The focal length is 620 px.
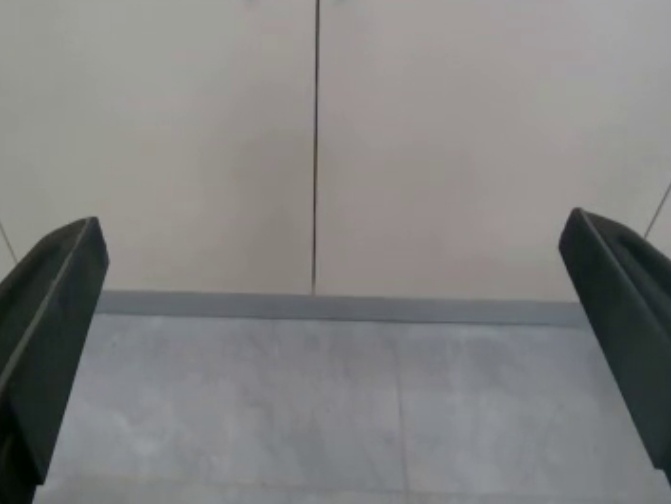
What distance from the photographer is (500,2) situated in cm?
58.2

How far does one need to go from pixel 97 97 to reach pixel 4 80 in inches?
3.77

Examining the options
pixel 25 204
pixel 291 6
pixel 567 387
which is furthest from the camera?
pixel 567 387

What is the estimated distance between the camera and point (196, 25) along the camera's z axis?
584mm

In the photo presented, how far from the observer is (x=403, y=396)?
2.907 feet

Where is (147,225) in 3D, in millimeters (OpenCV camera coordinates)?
(-235, -33, 756)

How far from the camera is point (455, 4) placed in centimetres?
58.1

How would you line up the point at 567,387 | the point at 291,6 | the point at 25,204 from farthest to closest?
the point at 567,387
the point at 25,204
the point at 291,6

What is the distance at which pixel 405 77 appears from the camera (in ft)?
2.07

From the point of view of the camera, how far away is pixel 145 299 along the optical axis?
0.93 metres

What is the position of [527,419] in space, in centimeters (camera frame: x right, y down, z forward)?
(26.5, 23.2, 86.9)

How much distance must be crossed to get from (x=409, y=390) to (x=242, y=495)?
0.909 ft

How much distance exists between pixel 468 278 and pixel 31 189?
56.4 centimetres

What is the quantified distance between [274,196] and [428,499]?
425 millimetres

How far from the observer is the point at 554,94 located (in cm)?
64.9

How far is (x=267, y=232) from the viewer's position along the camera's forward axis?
2.527 feet

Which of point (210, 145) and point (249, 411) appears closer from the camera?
point (210, 145)

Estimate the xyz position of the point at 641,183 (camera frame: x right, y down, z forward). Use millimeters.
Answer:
(351, -79, 733)

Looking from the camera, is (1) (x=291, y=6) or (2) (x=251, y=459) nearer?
(1) (x=291, y=6)

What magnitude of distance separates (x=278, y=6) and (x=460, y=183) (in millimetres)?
290

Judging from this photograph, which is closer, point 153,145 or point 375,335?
point 153,145

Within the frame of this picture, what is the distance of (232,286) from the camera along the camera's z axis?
0.84 meters

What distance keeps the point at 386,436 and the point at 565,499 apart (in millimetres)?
235
